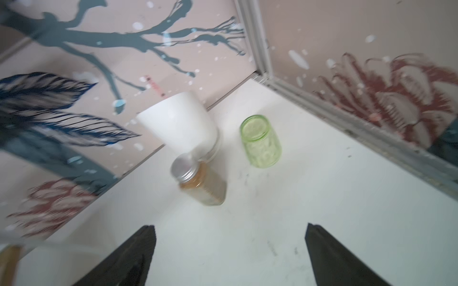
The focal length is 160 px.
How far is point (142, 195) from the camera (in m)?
0.406
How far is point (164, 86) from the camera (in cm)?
46.2
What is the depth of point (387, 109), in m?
0.286
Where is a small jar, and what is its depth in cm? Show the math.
Location: (202, 184)
Opposite edges: (189, 195), (208, 166)
Apparent size = √((208 − 189)² + (195 − 166)²) = 35 px
Physical size ≈ 5.4 cm
Distance = focal length × physical size / apparent size = 160 × 5.4 / 35 = 24.7 cm
